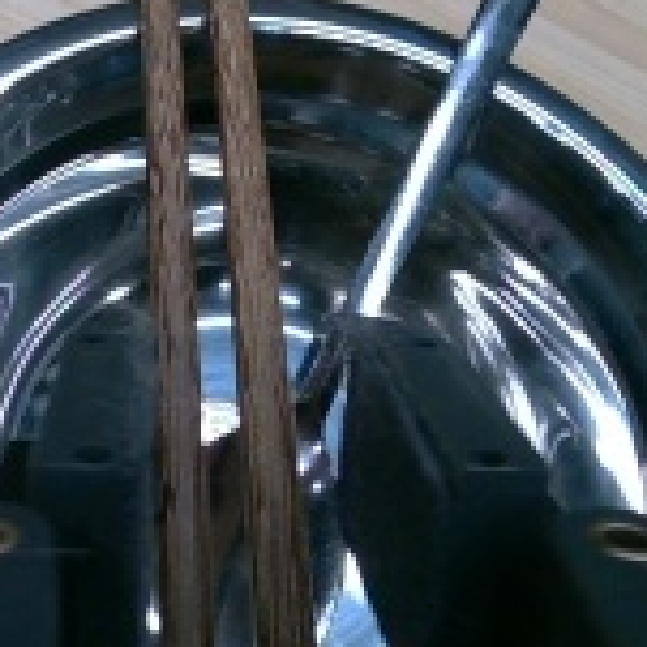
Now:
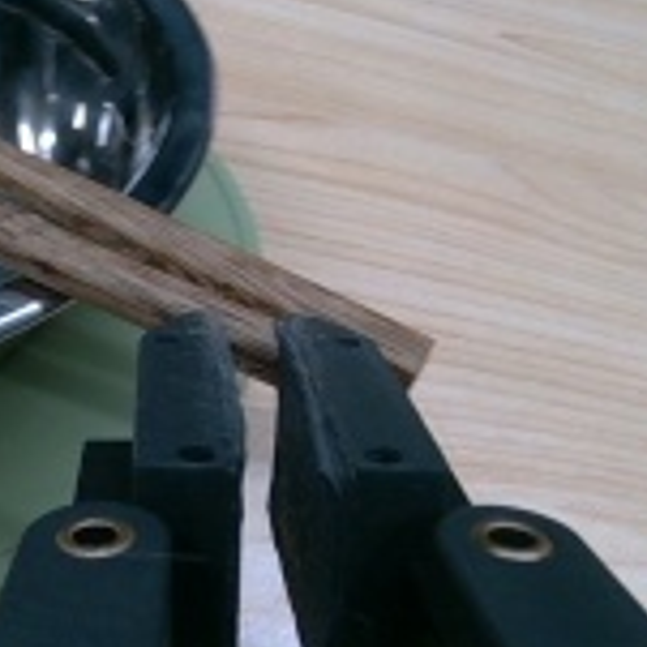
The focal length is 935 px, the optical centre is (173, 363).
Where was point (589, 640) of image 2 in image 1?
on the gripper
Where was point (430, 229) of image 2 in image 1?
out of view
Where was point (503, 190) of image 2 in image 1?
out of view
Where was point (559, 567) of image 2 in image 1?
on the gripper
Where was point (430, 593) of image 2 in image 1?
on the gripper
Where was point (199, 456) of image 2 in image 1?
on the gripper
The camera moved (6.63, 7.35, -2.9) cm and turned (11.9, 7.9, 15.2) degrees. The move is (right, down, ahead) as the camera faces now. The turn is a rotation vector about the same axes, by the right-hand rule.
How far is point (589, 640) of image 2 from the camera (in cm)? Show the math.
Match in image 1: it moves with the camera, so can't triangulate
Depth ≈ 5.9 cm
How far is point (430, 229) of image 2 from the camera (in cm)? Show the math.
Match in image 1: out of view, so can't triangulate
Depth ≈ 21.1 cm
